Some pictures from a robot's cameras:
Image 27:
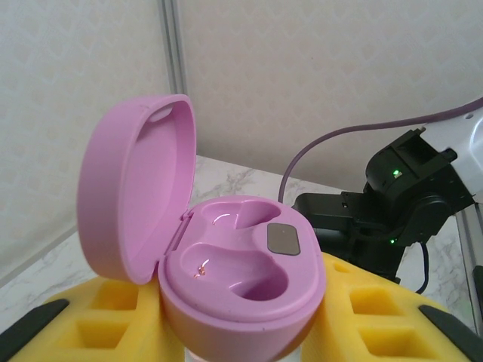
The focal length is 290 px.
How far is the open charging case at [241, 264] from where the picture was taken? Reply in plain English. About 2.8 in from the camera.
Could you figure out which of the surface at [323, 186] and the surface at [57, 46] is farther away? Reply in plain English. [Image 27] The surface at [323, 186].
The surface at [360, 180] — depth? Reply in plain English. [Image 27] 29.5 in, roughly.
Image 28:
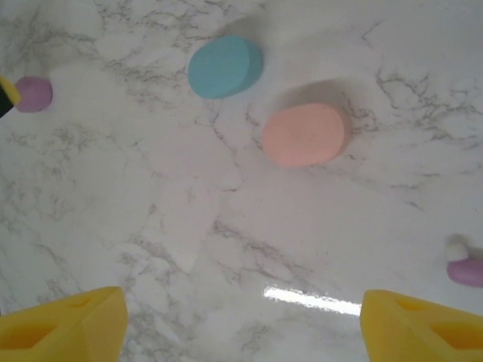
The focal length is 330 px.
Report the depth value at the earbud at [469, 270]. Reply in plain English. Roughly 7.2 in.
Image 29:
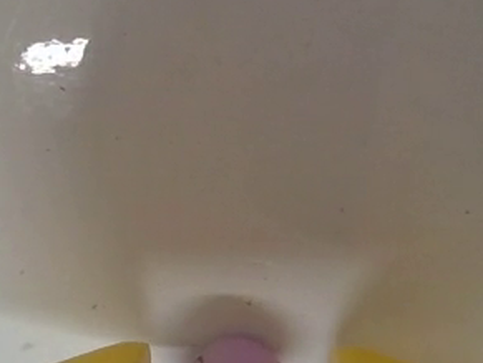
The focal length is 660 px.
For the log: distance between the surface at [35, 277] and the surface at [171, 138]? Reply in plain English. My estimate is 1.4 in.
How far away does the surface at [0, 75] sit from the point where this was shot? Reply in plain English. About 2.9 in.
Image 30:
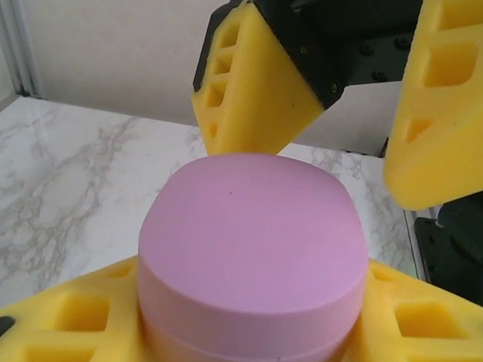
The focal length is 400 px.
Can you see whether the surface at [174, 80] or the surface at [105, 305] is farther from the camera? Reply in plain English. The more distant is the surface at [174, 80].
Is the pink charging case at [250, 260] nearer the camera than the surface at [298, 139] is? Yes.
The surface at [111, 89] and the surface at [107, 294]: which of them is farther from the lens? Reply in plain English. The surface at [111, 89] is farther.
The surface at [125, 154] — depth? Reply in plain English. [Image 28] It's about 14.0 in away.
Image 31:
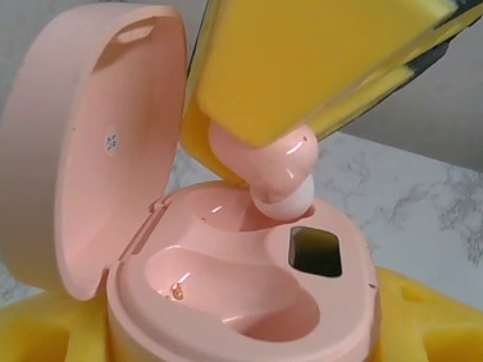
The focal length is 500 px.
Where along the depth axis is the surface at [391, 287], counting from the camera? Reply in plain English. I'd estimate 3.1 in.
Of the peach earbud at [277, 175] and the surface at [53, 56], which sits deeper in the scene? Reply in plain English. The peach earbud at [277, 175] is more distant.
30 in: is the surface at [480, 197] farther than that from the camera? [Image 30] No.
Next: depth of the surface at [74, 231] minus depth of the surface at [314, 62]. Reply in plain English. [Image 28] 8.1 in farther.
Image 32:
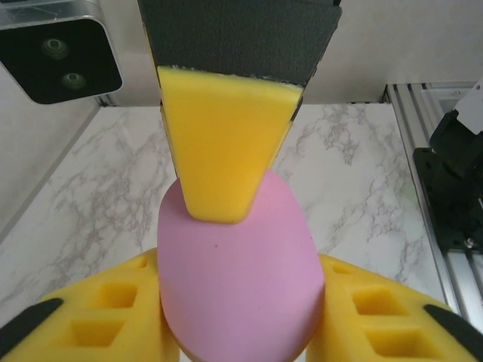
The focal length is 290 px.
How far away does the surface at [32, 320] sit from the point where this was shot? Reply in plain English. I'd say 2.1 in.
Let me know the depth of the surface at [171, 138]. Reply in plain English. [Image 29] Maybe 3.0 in.
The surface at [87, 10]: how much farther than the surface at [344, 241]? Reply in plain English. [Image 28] By about 4.9 in.
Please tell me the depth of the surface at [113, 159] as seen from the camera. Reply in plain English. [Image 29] 3.1 in, roughly.
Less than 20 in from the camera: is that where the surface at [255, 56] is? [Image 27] No.
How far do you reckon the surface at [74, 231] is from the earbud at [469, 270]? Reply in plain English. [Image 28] Looks like 17.0 in.
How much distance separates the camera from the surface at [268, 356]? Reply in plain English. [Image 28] The depth is 11.2 in.
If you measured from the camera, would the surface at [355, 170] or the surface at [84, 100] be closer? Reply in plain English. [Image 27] Going with the surface at [84, 100].
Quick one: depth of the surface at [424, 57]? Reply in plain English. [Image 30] About 3.4 in.
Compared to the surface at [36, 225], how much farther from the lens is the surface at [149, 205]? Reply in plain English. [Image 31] Depth difference is 1.5 in.
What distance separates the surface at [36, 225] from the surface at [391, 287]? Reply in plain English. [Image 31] That's roughly 2.0 in.
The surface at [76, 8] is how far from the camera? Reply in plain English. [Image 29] Maybe 2.6 in.
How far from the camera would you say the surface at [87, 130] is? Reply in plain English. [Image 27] 24.2 in or so.
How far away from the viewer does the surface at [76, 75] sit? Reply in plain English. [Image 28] Its depth is about 15.2 in.
